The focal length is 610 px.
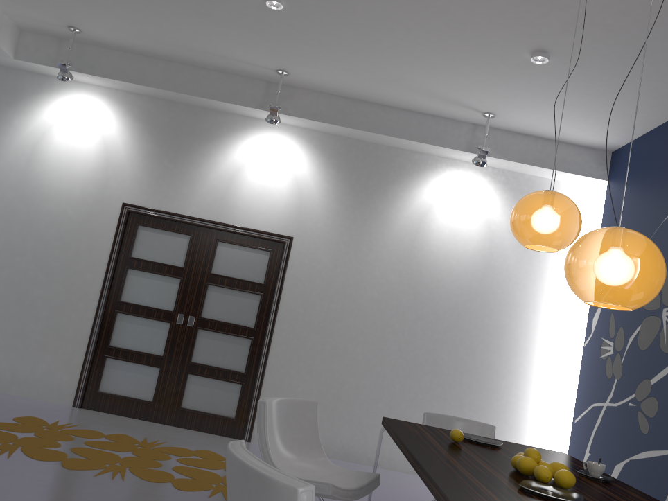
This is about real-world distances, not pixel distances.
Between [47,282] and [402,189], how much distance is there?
12.1 feet

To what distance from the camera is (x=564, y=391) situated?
6164 mm

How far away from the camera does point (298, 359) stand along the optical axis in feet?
20.0

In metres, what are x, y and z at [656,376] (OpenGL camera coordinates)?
(2.42, -0.95, -4.62)

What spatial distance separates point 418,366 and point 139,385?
2.77 m

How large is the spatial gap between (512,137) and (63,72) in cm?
436

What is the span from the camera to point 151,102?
250 inches

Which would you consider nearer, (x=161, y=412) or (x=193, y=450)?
(x=193, y=450)

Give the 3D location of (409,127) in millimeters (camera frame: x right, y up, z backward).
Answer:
(754, 1219, -6111)

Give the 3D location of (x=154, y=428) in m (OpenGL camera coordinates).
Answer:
(-1.68, -1.66, -5.73)

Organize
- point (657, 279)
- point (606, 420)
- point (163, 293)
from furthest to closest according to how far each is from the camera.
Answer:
point (163, 293), point (606, 420), point (657, 279)

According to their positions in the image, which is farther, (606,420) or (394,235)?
(394,235)

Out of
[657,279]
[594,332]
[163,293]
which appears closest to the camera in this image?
[657,279]

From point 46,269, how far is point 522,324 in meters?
4.80

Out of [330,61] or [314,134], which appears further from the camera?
[314,134]

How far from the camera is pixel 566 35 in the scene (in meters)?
4.21

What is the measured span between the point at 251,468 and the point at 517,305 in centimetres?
491

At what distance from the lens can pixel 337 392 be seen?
239 inches

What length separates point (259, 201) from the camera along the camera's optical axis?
20.6 ft

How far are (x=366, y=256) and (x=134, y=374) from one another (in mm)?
2585

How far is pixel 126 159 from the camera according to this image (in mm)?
6266

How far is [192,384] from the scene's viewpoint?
19.9 ft

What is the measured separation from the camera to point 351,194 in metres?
6.32
